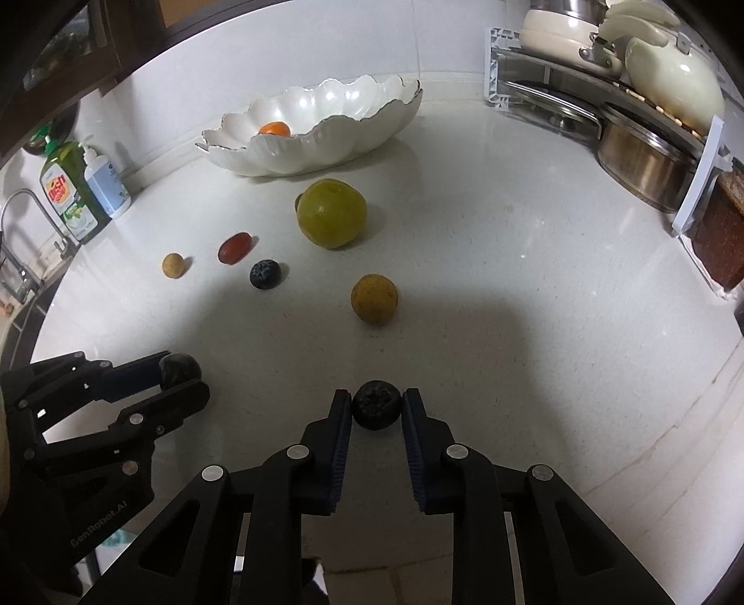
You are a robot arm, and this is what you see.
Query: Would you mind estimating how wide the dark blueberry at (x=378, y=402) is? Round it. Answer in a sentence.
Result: The true width of the dark blueberry at (x=378, y=402) is 2 centimetres.
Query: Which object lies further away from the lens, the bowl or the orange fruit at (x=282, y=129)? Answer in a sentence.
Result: Of the bowl and the orange fruit at (x=282, y=129), the more distant from the viewpoint is the orange fruit.
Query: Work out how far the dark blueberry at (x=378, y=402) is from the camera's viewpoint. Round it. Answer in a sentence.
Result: Looking through the camera, the dark blueberry at (x=378, y=402) is about 12 centimetres away.
